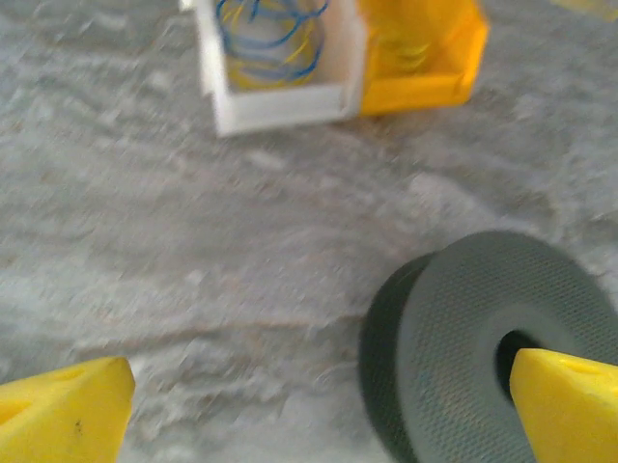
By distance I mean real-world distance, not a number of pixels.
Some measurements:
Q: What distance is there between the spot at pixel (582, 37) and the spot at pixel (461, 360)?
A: About 499 millimetres
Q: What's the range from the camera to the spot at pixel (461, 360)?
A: About 244 millimetres
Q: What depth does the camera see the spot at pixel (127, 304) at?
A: About 263 millimetres
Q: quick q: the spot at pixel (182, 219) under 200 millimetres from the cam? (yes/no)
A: No
